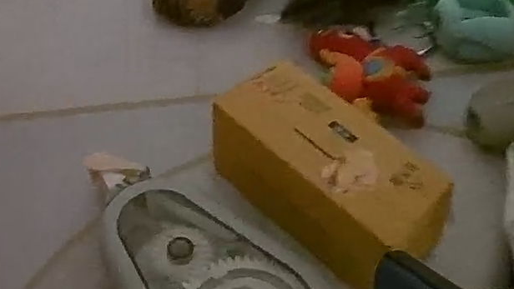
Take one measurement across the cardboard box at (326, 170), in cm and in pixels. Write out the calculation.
Real size ≈ 4.2 cm
Endpoints: (283, 227), (369, 115)
Apparent size = sqrt((369 - 283)^2 + (227 - 115)^2) = 141 px
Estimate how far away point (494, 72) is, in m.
0.23
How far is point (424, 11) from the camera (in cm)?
24.0
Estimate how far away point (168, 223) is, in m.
0.18
